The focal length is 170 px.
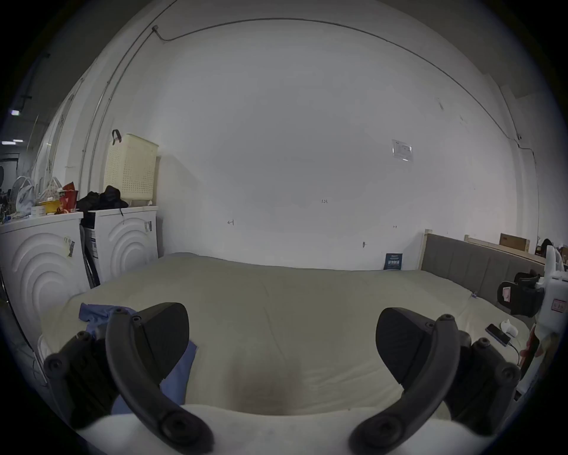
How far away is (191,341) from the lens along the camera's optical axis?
354 millimetres

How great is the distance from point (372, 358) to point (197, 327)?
53.5cm

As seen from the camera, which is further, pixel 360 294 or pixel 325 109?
pixel 325 109

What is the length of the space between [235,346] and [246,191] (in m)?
0.959

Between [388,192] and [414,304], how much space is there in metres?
0.841

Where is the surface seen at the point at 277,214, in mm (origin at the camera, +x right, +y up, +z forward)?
(-46, 95, 1142)

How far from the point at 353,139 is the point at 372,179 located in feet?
1.067

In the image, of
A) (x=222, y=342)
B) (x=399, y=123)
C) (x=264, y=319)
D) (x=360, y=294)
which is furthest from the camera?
(x=399, y=123)

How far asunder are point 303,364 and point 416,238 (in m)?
1.380

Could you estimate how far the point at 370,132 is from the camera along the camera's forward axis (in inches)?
41.93

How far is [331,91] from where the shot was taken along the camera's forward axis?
1.026m

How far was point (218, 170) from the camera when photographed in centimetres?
111.3

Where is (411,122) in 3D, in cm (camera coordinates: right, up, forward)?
(116.7, 96.4, 103.7)

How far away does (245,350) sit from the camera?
375 mm

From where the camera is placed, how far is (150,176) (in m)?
0.991

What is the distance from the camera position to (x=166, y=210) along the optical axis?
1147 millimetres

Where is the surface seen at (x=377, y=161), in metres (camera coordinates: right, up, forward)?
(0.709, 0.506, 1.092)

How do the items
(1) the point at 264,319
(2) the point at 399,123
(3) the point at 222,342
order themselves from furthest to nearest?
(2) the point at 399,123 → (1) the point at 264,319 → (3) the point at 222,342

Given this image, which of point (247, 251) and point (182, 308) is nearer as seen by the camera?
point (182, 308)

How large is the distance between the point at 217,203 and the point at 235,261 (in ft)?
1.454

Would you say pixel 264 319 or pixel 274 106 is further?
pixel 274 106

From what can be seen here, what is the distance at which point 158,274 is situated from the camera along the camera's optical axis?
0.717 m

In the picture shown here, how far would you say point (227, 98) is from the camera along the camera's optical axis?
3.416ft
